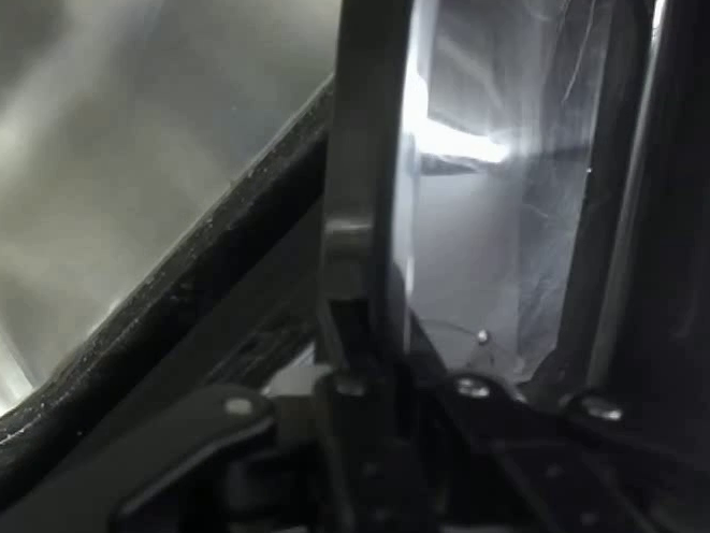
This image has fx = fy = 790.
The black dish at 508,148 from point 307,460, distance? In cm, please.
My estimate is 10.0 centimeters.
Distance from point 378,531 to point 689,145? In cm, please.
Close to 14.7 centimeters.
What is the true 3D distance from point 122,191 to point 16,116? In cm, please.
~6.9 centimeters
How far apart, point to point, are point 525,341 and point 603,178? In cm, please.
About 4.4 centimeters.
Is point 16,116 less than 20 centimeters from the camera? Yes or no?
no
